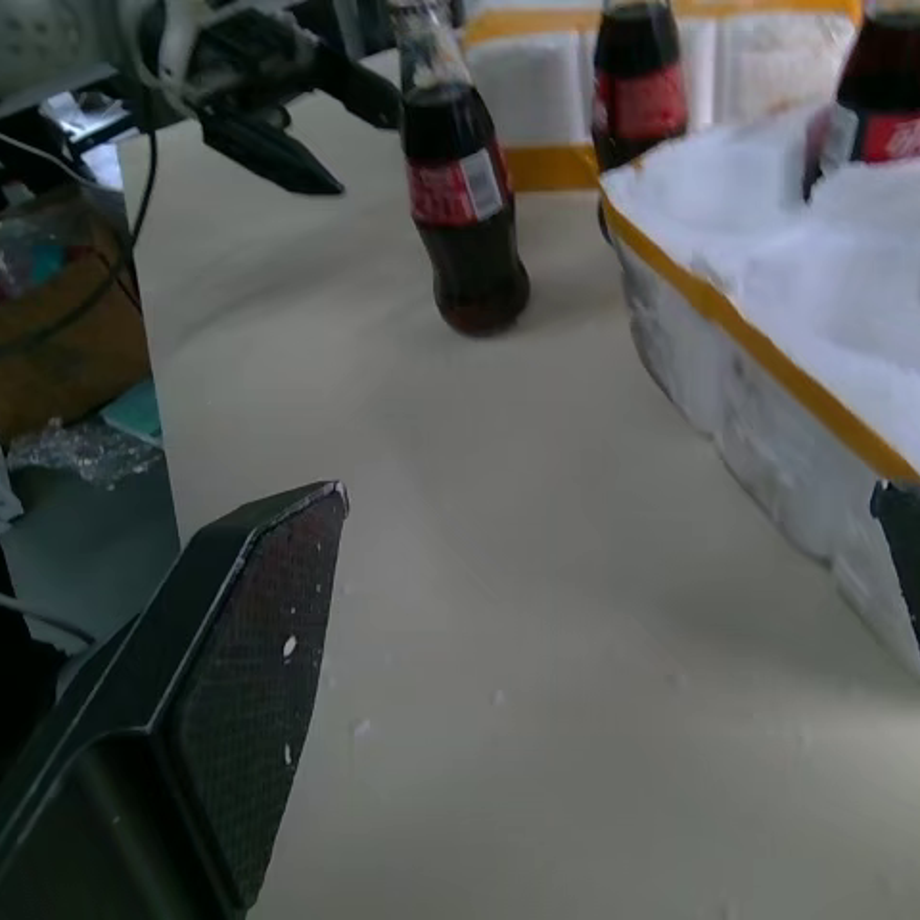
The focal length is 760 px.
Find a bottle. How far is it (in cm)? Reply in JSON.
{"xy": [462, 206], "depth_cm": 38.2}
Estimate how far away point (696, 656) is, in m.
0.29
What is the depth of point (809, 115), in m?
0.35
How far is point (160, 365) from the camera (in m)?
0.50
